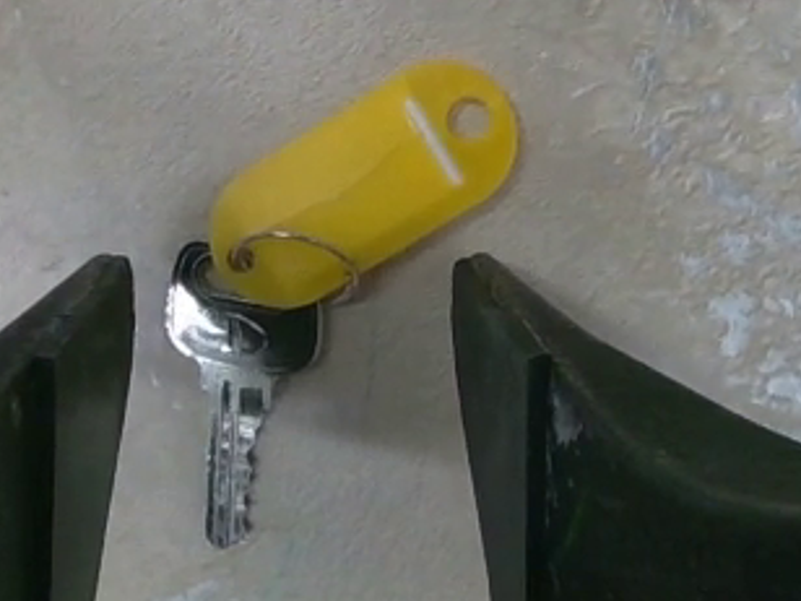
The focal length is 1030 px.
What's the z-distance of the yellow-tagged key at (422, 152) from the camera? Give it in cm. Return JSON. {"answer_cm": 14.7}
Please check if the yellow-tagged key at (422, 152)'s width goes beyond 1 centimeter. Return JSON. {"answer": true}
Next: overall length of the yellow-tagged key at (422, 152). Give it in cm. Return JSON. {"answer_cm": 5.0}
